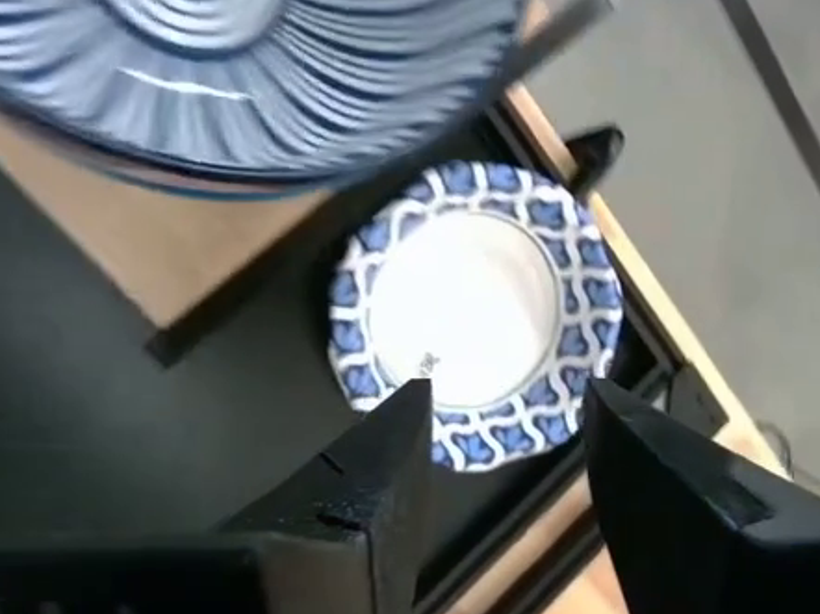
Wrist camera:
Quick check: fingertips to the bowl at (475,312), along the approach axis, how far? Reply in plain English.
The gripper's remaining advance to be level with the bowl at (475,312) is 28.5 cm.

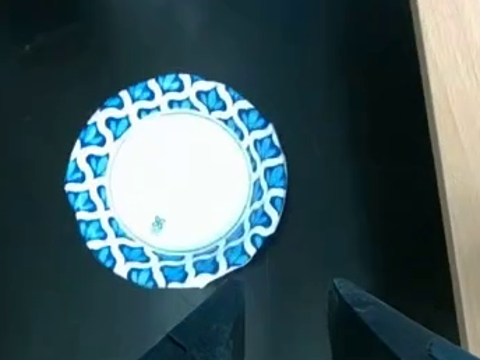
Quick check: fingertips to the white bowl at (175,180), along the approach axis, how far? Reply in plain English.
The gripper's remaining advance to be level with the white bowl at (175,180) is 31.4 cm.

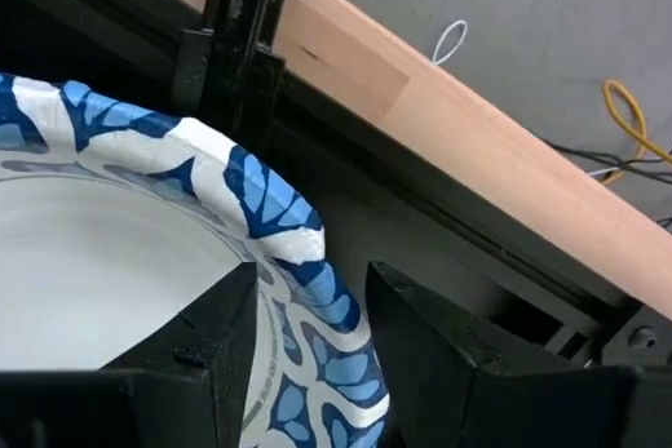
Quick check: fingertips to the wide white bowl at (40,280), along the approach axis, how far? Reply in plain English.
The gripper's remaining advance to be level with the wide white bowl at (40,280) is 2.1 cm.

